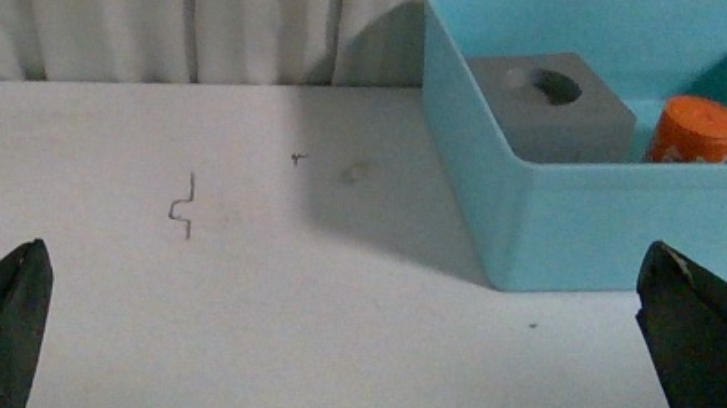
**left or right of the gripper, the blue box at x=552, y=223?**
Right!

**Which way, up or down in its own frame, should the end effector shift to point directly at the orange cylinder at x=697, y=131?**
It's down in the gripper's frame.

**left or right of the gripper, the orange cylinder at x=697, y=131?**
Right!

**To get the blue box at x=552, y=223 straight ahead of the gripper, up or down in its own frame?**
The gripper should go down.

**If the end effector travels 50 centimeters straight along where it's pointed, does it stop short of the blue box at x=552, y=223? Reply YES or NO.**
NO

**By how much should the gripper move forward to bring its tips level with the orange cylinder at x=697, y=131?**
Close to 30.4 centimeters.

